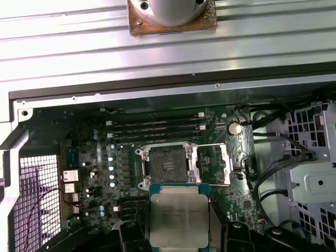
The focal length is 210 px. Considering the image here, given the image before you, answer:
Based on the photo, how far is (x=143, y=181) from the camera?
1.107ft

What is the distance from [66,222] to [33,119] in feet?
0.586

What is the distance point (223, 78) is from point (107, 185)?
0.251m

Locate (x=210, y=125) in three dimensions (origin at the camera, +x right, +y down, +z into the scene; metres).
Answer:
(0.071, -0.005, 0.343)

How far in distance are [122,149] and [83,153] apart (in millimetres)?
66

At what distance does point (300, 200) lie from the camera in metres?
0.254

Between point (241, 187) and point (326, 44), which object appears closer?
point (241, 187)

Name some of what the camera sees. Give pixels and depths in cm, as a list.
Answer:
- motherboard [95,157]: 34.3 cm
- cpu cover [213,164]: 33.9 cm

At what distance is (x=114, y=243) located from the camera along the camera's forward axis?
10.2 cm

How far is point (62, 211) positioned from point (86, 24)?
0.324 meters

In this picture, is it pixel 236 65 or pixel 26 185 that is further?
pixel 236 65

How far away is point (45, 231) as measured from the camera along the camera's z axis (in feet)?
0.876

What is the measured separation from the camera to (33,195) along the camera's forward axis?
249mm

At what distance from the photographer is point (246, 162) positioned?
33.8cm

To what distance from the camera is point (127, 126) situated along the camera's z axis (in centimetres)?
34.4

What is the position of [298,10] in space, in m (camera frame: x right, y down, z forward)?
(0.239, -0.215, 0.375)

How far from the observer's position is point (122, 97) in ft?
0.648

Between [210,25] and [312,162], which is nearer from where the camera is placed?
[312,162]
